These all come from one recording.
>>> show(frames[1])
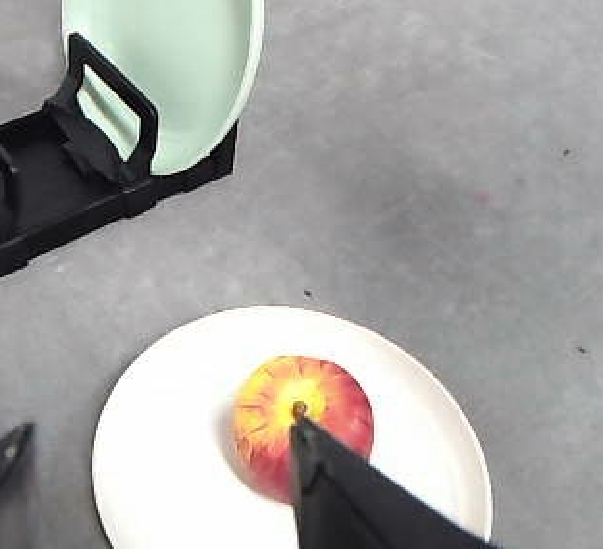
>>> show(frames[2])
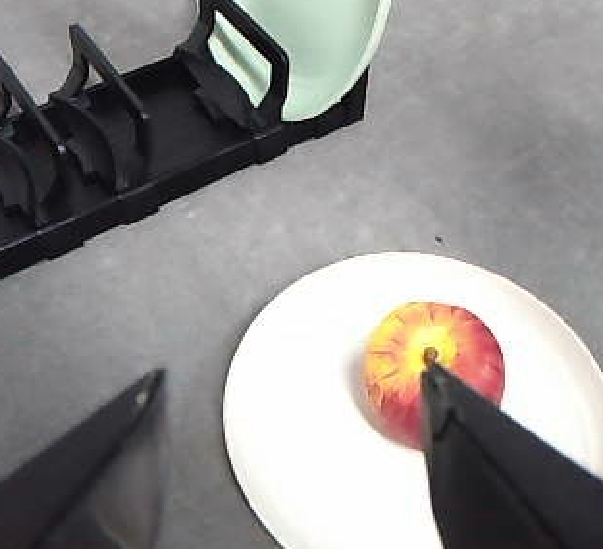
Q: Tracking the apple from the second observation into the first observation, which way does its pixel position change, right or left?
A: left
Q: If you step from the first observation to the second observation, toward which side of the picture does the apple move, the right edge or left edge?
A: right edge
